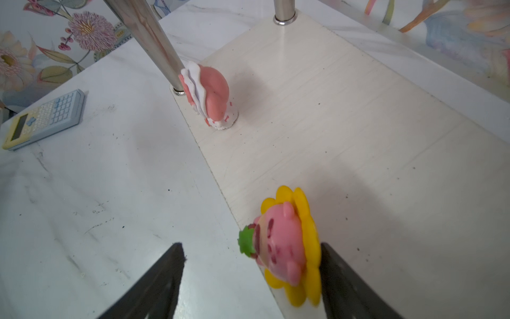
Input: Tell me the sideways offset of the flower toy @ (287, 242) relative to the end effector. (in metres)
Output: right: 0.018 m
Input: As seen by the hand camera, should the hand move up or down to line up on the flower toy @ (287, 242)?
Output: up
